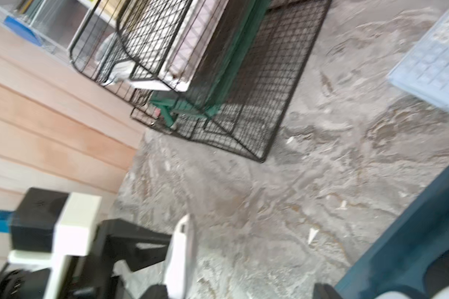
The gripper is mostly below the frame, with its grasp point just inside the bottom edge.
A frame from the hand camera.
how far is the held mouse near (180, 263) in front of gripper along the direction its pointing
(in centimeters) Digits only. 8.3
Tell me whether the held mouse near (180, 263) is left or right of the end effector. left
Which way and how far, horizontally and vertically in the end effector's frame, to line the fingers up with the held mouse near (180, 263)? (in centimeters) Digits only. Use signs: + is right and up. -5.2, -7.8
